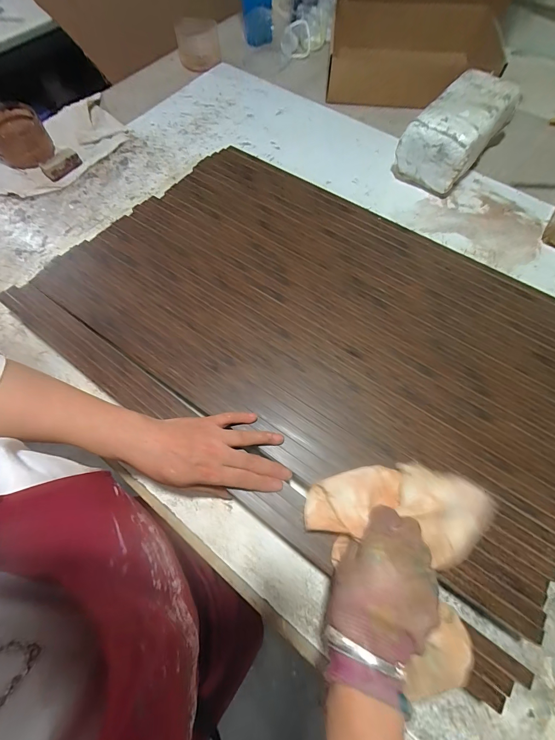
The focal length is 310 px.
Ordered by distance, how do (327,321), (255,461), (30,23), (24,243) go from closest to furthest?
1. (255,461)
2. (327,321)
3. (24,243)
4. (30,23)

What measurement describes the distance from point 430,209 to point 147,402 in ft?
1.975

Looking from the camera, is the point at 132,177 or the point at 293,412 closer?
the point at 293,412

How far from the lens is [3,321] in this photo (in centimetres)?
48.9

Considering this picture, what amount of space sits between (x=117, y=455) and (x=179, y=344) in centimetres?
16.6

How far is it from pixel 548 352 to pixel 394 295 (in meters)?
0.214

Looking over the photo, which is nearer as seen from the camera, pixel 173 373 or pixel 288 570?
pixel 288 570

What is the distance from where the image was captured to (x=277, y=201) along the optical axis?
535 mm

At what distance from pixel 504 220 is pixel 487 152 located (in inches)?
7.85

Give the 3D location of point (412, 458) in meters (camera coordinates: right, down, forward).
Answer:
(0.158, 0.103, 0.360)

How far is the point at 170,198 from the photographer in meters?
0.538

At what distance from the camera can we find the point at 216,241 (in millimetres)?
499

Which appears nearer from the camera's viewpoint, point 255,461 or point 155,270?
point 255,461

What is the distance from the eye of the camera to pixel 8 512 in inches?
7.10

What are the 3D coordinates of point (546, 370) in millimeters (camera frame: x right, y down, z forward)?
(356, 0, 407)

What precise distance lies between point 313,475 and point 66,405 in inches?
10.68

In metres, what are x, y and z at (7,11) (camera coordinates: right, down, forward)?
(-1.023, -1.359, 1.166)

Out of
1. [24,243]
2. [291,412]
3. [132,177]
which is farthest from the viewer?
[132,177]

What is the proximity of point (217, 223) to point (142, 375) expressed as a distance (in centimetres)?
28.8

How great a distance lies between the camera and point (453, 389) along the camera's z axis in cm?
39.9

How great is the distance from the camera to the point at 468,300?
44.3 cm

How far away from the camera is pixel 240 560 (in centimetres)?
35.3

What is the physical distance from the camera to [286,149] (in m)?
0.674
